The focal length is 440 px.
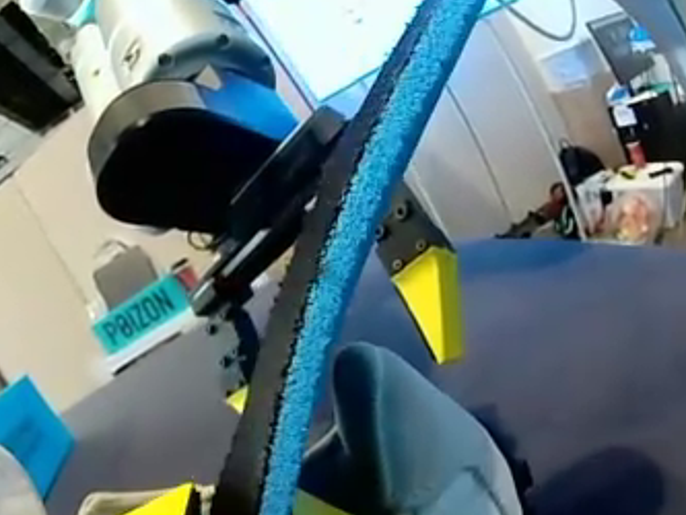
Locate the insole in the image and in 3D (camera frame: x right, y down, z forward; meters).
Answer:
(347, 229), at (0.001, -0.004, 0.070)

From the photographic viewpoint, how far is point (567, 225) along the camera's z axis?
7.311ft

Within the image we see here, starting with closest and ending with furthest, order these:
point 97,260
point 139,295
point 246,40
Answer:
point 246,40 < point 139,295 < point 97,260

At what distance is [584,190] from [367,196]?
2431 millimetres

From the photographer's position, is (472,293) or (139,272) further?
(139,272)

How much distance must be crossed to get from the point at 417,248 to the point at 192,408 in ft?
1.36

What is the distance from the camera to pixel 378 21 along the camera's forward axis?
1678 millimetres

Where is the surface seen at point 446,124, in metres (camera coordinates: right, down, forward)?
(0.599, -0.745, 2.333)

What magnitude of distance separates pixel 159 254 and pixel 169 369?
4.044 ft

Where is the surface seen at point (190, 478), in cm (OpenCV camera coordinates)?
(-12.4, 18.7, 31.8)

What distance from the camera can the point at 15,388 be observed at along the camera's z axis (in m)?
0.48

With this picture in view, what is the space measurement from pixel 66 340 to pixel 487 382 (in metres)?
2.44

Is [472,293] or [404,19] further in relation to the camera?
[404,19]

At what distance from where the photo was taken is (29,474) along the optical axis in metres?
0.39

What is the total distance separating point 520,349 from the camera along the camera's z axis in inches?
11.20

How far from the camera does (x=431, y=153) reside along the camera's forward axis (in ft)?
7.64

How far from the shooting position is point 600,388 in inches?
8.14

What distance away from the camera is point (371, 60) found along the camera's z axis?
173.9cm
